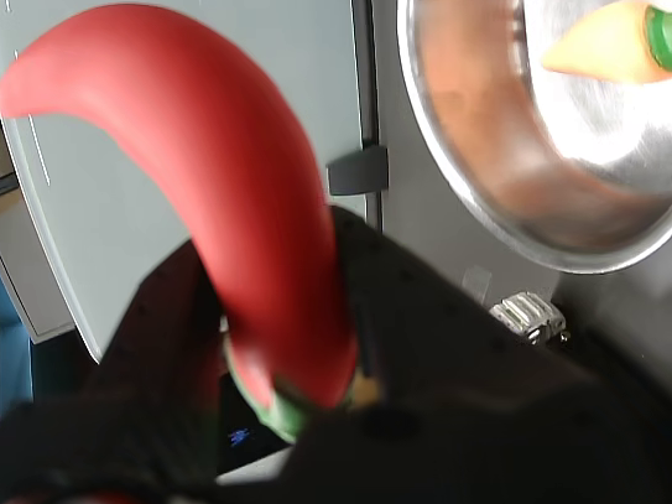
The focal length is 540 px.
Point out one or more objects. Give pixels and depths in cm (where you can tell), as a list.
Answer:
- pan (454, 107): 33.0 cm
- chilli (243, 195)

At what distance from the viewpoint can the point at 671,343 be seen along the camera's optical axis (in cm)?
30.4

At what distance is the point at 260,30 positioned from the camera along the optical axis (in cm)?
46.7

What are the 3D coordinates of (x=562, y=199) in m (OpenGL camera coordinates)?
(0.141, 0.034, -0.310)

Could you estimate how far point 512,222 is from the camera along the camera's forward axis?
0.298 m

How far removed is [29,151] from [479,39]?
0.387 metres

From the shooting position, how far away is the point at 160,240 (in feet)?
1.701

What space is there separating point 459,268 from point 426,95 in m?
0.231

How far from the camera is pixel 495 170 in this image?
325 millimetres

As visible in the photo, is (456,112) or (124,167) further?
(124,167)

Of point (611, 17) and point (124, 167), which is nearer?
point (611, 17)

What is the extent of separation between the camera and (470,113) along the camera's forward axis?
0.332 m

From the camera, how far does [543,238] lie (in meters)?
0.280

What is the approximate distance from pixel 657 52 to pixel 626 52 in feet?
0.066

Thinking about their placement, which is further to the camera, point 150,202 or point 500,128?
point 150,202

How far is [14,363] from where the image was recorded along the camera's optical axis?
368.2 cm

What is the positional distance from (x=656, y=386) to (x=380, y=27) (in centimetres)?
41.3

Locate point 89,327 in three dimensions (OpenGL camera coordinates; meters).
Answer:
(-0.262, -0.078, -0.515)
